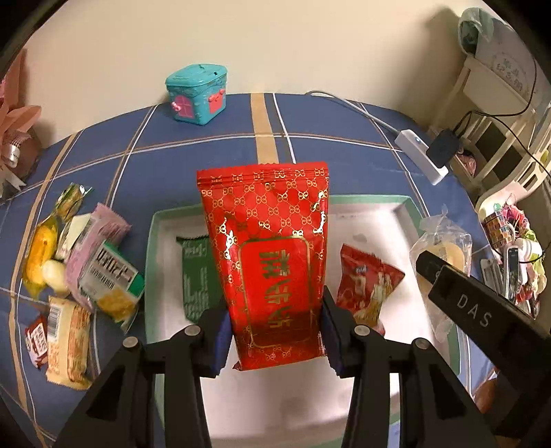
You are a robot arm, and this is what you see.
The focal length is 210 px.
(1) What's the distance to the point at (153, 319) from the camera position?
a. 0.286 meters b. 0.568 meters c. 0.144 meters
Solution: c. 0.144 meters
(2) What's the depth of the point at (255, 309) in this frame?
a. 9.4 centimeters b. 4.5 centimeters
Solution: a. 9.4 centimeters
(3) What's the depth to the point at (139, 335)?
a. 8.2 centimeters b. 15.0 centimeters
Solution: b. 15.0 centimeters
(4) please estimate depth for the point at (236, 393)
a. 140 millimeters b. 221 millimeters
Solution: a. 140 millimeters
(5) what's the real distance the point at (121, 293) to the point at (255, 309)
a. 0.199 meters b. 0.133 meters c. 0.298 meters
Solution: b. 0.133 meters
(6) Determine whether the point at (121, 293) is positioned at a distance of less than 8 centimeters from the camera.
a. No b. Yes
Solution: a. No
